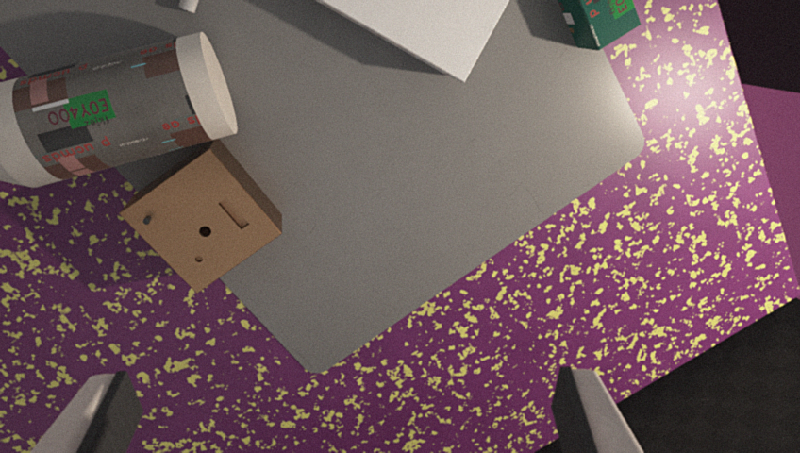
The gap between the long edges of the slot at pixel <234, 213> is 0.007m.
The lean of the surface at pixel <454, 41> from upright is 90 deg.
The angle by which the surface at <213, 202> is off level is 1 deg.
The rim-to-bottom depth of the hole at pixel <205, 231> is 0.016m.
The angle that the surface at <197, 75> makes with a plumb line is 72 deg.
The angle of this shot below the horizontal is 67 deg.
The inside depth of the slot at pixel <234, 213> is 0.005m.
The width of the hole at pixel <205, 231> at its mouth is 0.008m.
